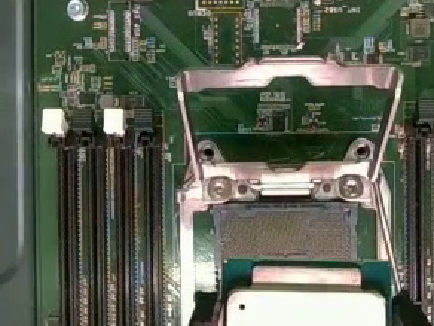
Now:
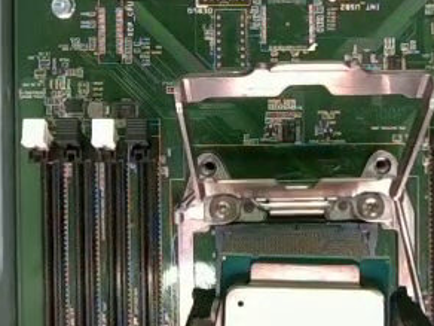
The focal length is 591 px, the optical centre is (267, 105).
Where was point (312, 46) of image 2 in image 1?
[300, 45]
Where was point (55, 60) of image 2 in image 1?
[70, 57]
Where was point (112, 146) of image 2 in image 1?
[121, 133]
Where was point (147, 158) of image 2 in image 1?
[153, 144]
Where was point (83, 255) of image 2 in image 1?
[95, 231]
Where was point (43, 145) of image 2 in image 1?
[61, 132]
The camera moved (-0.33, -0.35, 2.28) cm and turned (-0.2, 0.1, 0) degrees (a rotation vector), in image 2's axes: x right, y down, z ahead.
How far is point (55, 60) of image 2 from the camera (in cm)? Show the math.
In image 1: (70, 57)
Lens distortion: small
With the camera's turn undone = (70, 57) rotated by (0.2, -0.1, 0) degrees = (69, 55)
Parallax in x = 69 − 55 = 14 px
Pixels from centre = 69 − 267 = -198 px
Depth = (focal length × move right − pixels from centre × move ahead) ÷ parallax = (591 × (-0.33) − (-198) × 2.28) ÷ 14 = (-195.03 − (-451.44)) ÷ 14 = 256.41 ÷ 14 = 18.3 cm
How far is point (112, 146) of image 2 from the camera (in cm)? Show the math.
In image 1: (121, 133)
Lens distortion: small
With the camera's turn undone = (121, 133) rotated by (0.2, -0.1, 0) degrees = (120, 131)
Parallax in y = 131 − 146 = -15 px
Pixels from centre = 131 − 105 = 26 px
Depth = (focal length × move down − pixels from centre × move ahead) ÷ parallax = (591 × (-0.35) − 26 × 2.28) ÷ (-15) = (-206.85 − 59.28) ÷ (-15) = -266.13 ÷ (-15) = 17.7 cm
